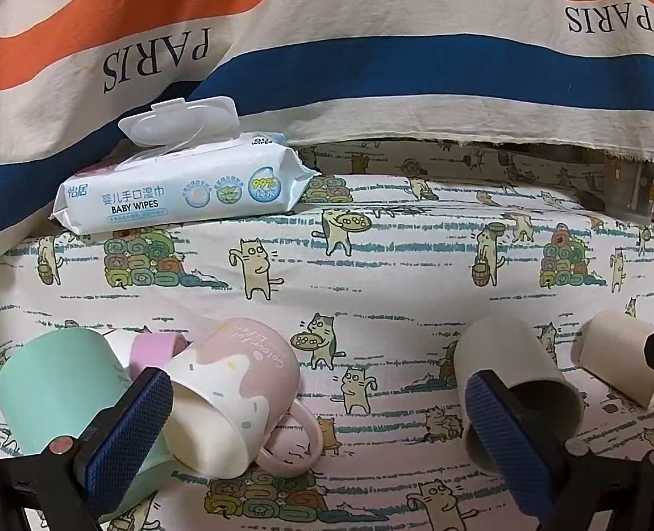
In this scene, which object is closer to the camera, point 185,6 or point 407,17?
point 185,6

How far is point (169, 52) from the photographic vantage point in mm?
246

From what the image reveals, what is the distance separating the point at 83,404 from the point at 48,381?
2.2 centimetres

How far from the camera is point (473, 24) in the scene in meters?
0.258

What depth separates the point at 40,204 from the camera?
22.6cm

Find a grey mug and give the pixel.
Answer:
[517, 385]

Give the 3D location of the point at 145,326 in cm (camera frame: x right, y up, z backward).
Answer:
(-16.1, -5.4, -27.8)

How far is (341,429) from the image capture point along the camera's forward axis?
24.3cm

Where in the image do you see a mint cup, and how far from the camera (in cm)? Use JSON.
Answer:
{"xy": [51, 391], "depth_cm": 12.5}

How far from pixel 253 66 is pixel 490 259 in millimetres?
271

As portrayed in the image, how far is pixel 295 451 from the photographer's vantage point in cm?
22.0

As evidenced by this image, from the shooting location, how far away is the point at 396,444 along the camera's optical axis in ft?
0.736

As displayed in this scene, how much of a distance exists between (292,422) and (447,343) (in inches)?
6.02

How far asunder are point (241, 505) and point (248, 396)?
2.88 inches

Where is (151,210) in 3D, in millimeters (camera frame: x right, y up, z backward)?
(-131, 41, -236)

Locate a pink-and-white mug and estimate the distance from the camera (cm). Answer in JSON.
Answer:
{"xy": [239, 396], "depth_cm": 17.9}

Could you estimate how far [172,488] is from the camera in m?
0.174

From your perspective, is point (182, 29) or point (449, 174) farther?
point (449, 174)

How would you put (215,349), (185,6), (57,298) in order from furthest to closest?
1. (57,298)
2. (185,6)
3. (215,349)

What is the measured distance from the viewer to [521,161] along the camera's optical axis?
42.9cm

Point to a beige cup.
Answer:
(620,356)
